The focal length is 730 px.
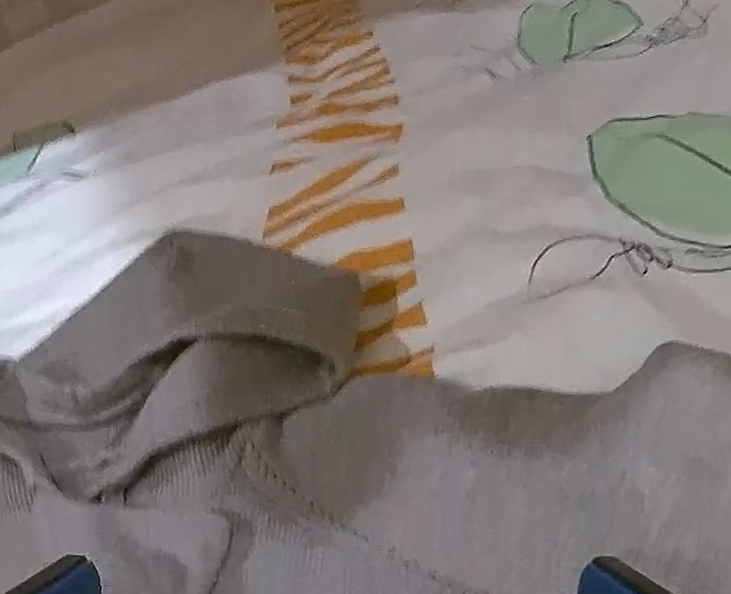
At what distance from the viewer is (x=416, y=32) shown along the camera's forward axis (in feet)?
2.17

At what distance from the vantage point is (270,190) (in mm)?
502

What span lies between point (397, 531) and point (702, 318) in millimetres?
160

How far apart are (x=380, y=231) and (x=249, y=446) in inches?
6.44

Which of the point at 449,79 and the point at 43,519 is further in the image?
the point at 449,79

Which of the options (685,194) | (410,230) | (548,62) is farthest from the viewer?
(548,62)

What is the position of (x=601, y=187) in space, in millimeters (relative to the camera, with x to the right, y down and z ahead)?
(128, -62, 385)

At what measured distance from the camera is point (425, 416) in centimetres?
29.2

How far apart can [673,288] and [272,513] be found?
0.661 feet

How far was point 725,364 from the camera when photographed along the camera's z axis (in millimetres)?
252

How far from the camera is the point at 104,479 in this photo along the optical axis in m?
0.31

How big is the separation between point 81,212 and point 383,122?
0.25 metres

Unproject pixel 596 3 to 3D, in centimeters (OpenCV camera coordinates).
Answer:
(20.2, -26.4, 59.0)

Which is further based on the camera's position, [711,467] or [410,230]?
[410,230]

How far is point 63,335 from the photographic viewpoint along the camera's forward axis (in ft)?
1.44

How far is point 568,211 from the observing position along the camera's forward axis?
0.38m

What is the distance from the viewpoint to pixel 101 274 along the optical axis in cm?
50.3

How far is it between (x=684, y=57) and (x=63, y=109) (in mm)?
667

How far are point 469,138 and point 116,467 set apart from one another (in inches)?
11.58

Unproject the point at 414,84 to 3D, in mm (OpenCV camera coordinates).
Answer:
(39, -172, 574)

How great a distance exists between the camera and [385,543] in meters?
0.25

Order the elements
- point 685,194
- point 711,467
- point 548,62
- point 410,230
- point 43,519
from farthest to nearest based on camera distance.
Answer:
1. point 548,62
2. point 410,230
3. point 685,194
4. point 43,519
5. point 711,467

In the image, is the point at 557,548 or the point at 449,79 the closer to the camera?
the point at 557,548
